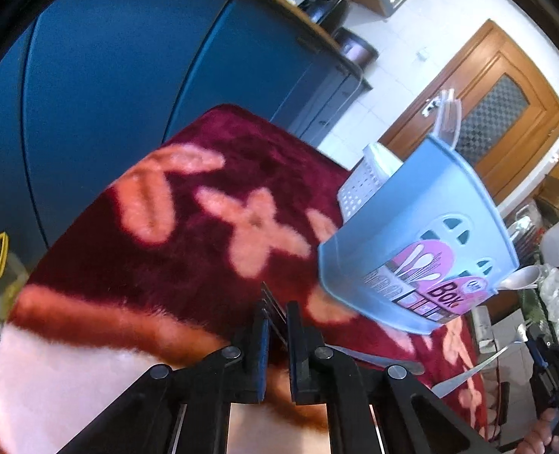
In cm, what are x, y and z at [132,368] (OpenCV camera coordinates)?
(-6.2, 5.7, 7.0)

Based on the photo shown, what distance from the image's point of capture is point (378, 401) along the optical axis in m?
0.058

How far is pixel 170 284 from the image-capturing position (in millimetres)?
110

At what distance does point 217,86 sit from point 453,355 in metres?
0.759

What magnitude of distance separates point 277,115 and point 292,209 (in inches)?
30.97

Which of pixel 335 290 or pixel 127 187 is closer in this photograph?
pixel 127 187

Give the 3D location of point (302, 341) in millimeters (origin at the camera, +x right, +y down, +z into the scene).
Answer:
(9, 46, 87)

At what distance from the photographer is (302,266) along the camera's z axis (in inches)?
7.24

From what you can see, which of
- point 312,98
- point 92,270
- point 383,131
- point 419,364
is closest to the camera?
point 92,270

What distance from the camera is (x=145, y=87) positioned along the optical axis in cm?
37.5

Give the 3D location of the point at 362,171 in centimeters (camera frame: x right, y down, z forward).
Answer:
(9.9, -6.8, 26.4)

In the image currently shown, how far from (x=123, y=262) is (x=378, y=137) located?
1582 millimetres

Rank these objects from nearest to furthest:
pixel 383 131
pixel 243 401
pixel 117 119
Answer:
pixel 243 401 < pixel 117 119 < pixel 383 131

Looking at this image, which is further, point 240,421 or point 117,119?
point 117,119

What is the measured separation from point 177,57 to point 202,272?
49.3 cm

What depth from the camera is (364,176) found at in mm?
255

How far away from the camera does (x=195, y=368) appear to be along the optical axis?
0.218 feet

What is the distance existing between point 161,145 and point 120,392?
0.197 m

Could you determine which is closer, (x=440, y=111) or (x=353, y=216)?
(x=440, y=111)

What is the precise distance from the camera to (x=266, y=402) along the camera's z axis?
0.298ft

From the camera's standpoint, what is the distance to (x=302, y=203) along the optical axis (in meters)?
0.247

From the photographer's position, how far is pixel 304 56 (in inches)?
25.73

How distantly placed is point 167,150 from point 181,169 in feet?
0.095
